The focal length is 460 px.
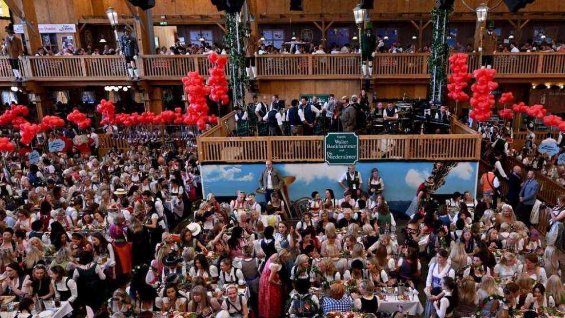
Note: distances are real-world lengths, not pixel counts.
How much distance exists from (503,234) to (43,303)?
755 cm

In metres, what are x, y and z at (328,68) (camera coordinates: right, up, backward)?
(1.94, 3.55, -18.25)

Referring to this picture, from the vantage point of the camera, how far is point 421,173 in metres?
12.5

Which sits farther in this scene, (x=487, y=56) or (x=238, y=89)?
(x=487, y=56)

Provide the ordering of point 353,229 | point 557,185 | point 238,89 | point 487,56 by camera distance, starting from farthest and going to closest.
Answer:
1. point 487,56
2. point 238,89
3. point 557,185
4. point 353,229

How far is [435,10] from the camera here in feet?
47.2

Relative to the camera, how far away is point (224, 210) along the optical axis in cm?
1057

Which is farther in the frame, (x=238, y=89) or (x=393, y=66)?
(x=393, y=66)

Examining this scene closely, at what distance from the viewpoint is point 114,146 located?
19.9 metres

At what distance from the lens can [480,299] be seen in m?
6.05

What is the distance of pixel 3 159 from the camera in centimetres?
1364

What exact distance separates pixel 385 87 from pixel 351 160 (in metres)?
8.98

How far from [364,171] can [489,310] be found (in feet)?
23.1

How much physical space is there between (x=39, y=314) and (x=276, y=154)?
746 centimetres

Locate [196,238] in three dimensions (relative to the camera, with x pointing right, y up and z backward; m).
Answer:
(-1.56, -1.50, -8.75)

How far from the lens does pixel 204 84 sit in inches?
577

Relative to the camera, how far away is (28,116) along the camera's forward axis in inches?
909

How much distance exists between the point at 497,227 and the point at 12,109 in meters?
17.1

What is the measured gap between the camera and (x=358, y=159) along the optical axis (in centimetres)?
1256

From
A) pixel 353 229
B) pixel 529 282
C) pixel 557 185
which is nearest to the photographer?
pixel 529 282

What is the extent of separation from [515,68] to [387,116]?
7129mm

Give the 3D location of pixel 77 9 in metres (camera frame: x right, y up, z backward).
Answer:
(-9.24, 6.82, -22.45)

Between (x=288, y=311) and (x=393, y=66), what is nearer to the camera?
(x=288, y=311)
